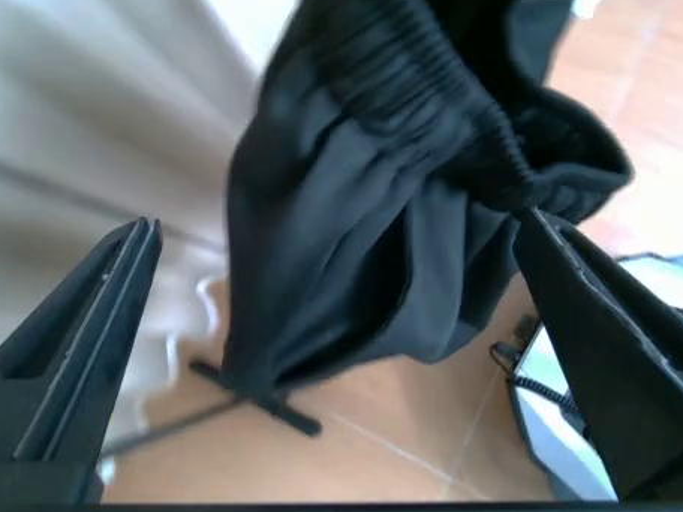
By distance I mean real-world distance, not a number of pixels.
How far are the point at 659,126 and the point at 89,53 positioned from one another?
1296mm

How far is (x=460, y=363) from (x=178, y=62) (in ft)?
3.156

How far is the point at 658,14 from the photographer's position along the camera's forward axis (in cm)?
132.0

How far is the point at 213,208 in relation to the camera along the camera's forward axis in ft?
4.089

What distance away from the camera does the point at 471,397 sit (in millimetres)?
1252

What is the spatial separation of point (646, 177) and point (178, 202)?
112.9 cm

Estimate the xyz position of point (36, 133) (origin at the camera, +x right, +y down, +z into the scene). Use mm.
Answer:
(-445, -179, 674)

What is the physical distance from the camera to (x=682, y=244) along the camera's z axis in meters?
1.219

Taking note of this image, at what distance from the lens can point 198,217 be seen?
1173mm

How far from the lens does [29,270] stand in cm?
75.7

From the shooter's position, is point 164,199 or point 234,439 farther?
point 234,439

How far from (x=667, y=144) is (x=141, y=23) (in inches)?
48.56

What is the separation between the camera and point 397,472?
1.253 m

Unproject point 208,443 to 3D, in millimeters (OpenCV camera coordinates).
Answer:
(-379, 533, 1362)

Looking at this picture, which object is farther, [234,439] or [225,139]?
[234,439]

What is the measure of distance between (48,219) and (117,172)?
167mm

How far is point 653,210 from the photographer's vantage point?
4.074 ft

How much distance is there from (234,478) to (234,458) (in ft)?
0.170

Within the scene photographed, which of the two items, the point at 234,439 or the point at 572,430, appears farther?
the point at 234,439

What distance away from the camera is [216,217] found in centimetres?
124.8

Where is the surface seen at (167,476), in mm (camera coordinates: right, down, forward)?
(-504, 637, 1371)

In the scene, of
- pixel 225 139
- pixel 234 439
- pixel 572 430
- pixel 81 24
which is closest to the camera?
pixel 81 24

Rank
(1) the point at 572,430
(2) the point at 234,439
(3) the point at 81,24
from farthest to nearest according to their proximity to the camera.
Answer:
1. (2) the point at 234,439
2. (1) the point at 572,430
3. (3) the point at 81,24
